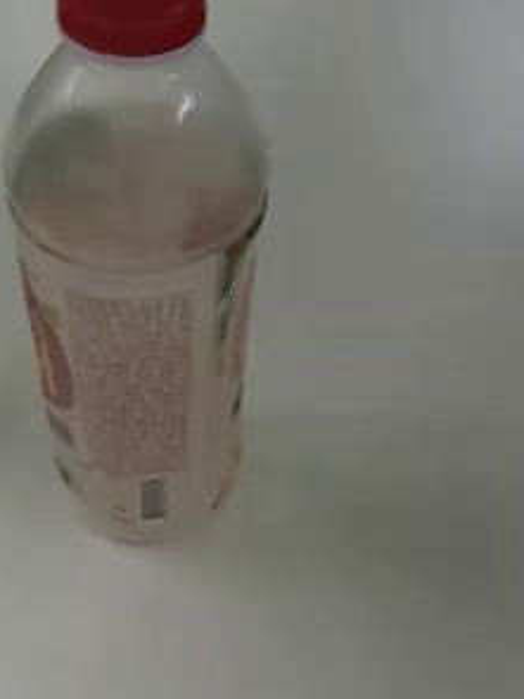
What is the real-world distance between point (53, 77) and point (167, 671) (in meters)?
0.20

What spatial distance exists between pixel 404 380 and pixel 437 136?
160 millimetres

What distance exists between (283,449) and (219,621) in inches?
3.05

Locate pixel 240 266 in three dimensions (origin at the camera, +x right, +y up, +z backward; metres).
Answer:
(-0.006, 0.021, -0.245)

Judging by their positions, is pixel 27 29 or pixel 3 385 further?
pixel 27 29

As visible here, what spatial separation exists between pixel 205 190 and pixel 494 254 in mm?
254

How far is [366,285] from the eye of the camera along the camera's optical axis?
0.43 meters

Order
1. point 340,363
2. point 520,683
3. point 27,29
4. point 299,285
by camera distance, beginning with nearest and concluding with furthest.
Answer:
1. point 520,683
2. point 340,363
3. point 299,285
4. point 27,29

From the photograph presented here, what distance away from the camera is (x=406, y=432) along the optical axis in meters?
0.38

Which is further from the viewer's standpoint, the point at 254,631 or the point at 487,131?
the point at 487,131

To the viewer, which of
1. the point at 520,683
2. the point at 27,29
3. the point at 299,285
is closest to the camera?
the point at 520,683

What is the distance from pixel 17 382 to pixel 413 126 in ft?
0.82

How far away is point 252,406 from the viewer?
0.38 metres

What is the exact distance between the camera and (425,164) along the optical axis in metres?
0.48

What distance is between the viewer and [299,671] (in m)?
0.31

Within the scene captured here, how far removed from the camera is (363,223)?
0.45 metres

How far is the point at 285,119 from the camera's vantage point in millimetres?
494

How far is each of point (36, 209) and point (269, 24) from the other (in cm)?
35.8

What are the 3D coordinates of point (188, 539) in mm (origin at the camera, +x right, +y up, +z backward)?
(-27, -70, -340)

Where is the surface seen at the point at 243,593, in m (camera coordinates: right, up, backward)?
(-0.007, -0.088, -0.328)

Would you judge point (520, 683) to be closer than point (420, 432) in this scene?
Yes

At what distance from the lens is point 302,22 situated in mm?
547

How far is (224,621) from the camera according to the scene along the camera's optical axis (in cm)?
32.1
